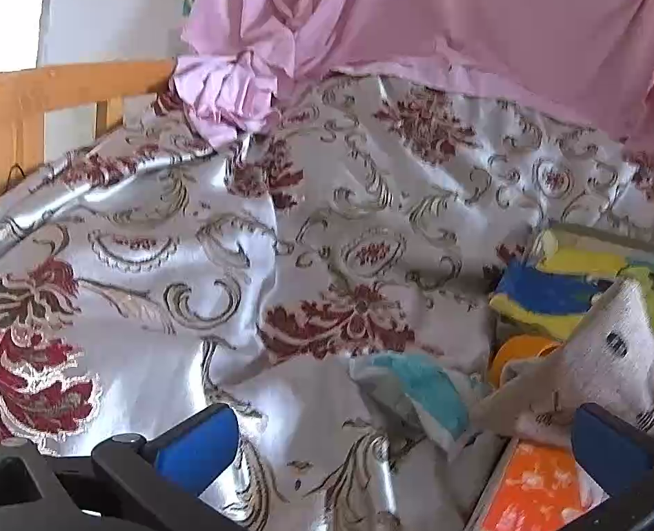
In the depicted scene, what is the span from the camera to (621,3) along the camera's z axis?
899 millimetres

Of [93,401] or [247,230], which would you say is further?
[247,230]

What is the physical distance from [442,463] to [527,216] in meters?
0.42

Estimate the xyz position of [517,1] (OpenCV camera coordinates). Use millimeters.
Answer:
(383, -570, 942)

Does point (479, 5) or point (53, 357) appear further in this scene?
point (479, 5)

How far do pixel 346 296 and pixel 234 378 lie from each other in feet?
0.56

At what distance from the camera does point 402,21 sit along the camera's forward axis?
3.258 feet

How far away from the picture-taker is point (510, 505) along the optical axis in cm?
21.4

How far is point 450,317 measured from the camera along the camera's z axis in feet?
1.58

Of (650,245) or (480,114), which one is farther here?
(480,114)

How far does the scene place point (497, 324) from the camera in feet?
1.38

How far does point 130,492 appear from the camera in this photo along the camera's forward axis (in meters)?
0.07

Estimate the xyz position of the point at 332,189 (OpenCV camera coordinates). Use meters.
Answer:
(0.005, -0.090, 0.616)

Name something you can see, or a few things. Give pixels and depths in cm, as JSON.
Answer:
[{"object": "shiny floral cover", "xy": [157, 249], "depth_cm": 37.4}, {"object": "beige cloth", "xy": [599, 359], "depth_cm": 22.0}, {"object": "white-teal cloth", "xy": [426, 383], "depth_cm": 30.4}]

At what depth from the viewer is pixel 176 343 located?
28.7cm

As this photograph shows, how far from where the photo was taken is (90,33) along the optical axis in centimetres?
123.8

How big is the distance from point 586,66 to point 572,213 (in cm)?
54.3

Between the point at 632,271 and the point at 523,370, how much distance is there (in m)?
0.40
